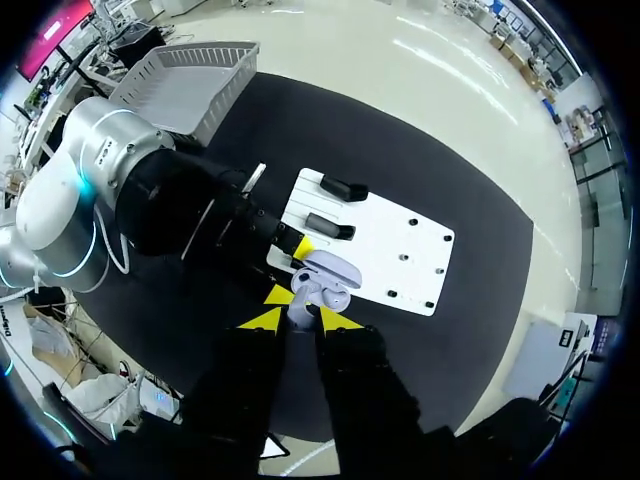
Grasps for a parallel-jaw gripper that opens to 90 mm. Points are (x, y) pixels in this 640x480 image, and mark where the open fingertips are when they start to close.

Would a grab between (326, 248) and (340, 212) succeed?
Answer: Yes

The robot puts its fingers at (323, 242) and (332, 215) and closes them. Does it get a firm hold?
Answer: Yes

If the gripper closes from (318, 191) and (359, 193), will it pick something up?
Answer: No

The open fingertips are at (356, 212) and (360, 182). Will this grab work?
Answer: Yes

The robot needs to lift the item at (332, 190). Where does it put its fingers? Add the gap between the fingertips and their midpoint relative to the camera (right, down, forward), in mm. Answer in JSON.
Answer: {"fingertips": [[337, 207], [344, 178]], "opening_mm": 46, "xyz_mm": [49, -61, 307]}

